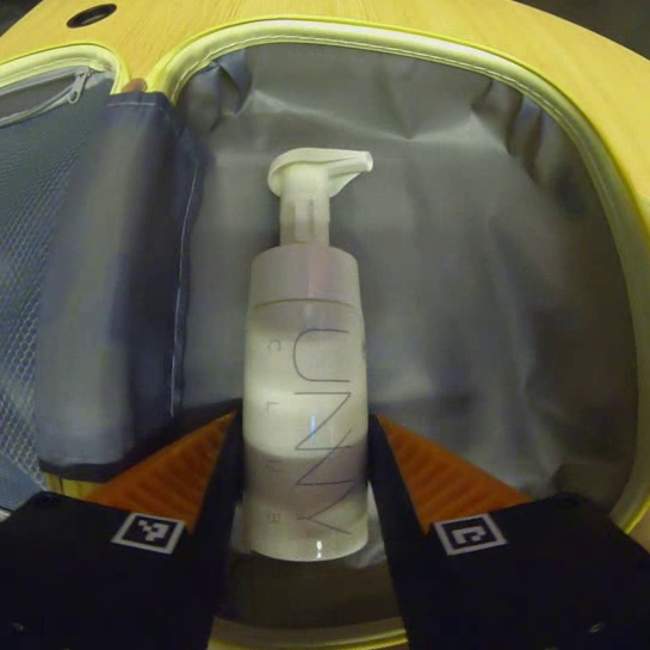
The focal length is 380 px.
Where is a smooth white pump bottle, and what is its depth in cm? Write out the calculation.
Pixel: (303, 339)
Edges: (246, 353), (365, 355)
Apparent size = √((365 − 246)² + (355 − 353)²) = 119 px
Real size ≈ 4.1 cm
Distance from the camera = focal length × real size ÷ apparent size = 380 × 4.1 ÷ 119 = 13.1 cm
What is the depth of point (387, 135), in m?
0.21
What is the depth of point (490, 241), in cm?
18.7
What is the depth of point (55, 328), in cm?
9.8
